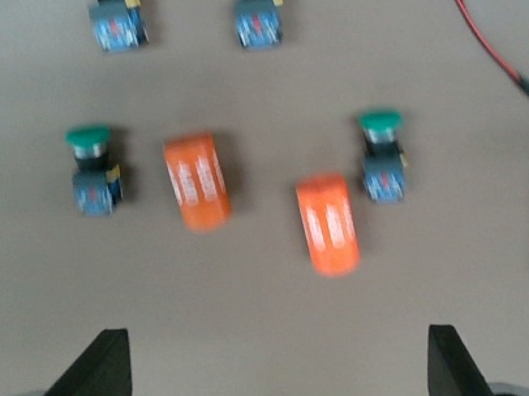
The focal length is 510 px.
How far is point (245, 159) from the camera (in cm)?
47.8
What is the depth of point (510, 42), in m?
0.435
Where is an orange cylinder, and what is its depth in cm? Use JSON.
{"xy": [193, 164], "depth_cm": 44.2}
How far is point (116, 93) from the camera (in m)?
0.461
